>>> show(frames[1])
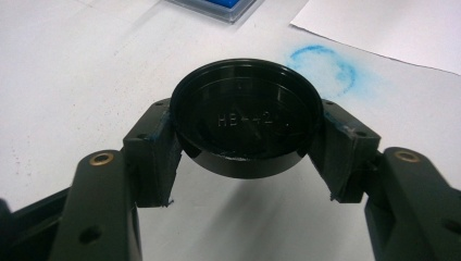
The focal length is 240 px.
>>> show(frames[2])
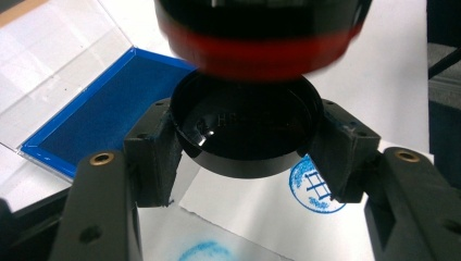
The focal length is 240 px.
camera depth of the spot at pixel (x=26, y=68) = 259 millimeters
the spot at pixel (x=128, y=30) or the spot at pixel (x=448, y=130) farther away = The spot at pixel (x=128, y=30)
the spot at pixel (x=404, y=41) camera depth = 243 millimeters
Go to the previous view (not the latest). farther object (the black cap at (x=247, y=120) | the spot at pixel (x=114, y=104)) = The spot at pixel (x=114, y=104)
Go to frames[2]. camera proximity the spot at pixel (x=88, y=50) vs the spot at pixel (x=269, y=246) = The spot at pixel (x=269, y=246)
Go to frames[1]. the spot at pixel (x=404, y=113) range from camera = 141 millimeters
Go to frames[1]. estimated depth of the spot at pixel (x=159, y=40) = 203 millimeters
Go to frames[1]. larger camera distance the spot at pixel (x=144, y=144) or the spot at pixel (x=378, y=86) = The spot at pixel (x=378, y=86)
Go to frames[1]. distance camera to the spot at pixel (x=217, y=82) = 112 millimeters
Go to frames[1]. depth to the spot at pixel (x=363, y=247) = 112 millimeters
